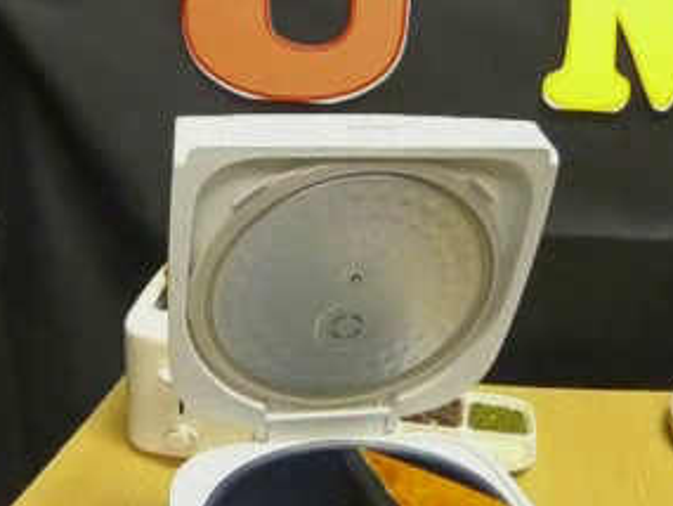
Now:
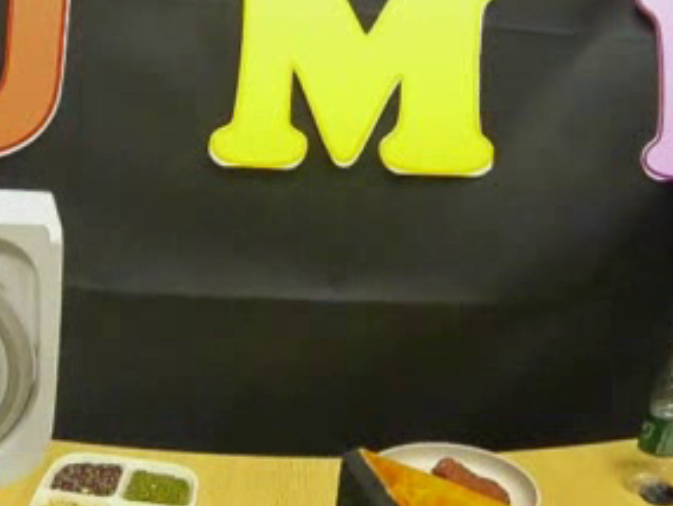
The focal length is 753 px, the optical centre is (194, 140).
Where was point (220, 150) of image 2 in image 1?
[553, 93]
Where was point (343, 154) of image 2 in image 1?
[660, 99]
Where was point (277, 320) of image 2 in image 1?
[600, 259]
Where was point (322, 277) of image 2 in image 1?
[641, 219]
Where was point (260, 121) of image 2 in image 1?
[589, 67]
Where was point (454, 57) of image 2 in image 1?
out of view
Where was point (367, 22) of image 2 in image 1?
out of view
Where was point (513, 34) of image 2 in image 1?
out of view
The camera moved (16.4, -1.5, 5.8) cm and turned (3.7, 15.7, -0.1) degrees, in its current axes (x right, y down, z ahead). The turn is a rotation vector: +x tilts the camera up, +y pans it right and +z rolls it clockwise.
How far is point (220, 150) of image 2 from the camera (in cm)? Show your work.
In image 1: (553, 93)
Lens distortion: too large to triangulate
Depth by eye ≈ 86.3 cm
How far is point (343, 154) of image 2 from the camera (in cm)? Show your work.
In image 1: (660, 99)
Lens distortion: too large to triangulate
Depth by eye ≈ 86.8 cm
